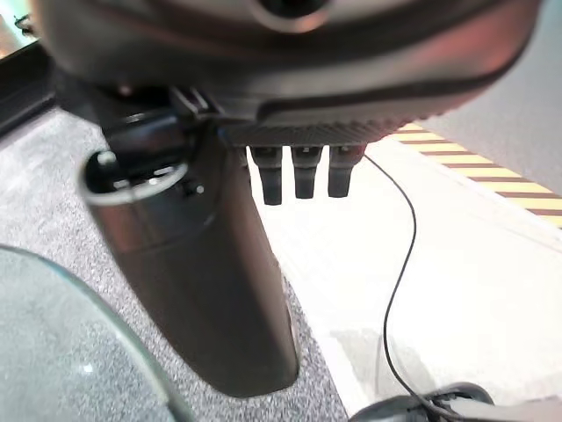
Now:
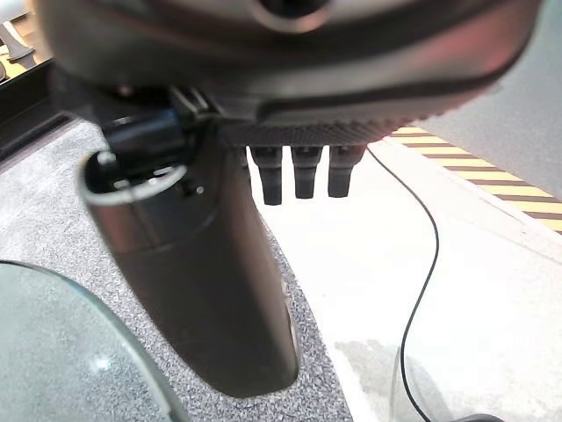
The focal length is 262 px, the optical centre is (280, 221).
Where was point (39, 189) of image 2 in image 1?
[9, 187]
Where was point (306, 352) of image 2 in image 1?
hidden
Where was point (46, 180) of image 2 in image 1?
[15, 178]
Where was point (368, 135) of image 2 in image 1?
on the gripper
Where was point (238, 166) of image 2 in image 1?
on the gripper
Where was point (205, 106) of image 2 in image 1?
on the gripper
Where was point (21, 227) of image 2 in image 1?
out of view
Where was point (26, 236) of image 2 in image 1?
out of view
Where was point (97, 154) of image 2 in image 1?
on the gripper
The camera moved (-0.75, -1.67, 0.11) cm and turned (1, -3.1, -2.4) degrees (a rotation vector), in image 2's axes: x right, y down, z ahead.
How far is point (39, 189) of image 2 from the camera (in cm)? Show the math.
Match in image 1: (9, 187)
Lens distortion: small
With the camera's turn undone = (9, 187) rotated by (-1, 3.1, 2.4) degrees = (39, 183)
Shift in y = 183 - 189 = -6 px, too small to triangulate
Depth ≈ 75.0 cm
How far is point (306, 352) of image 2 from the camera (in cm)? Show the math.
Match in image 1: hidden, so can't triangulate
Depth ≈ 45.6 cm
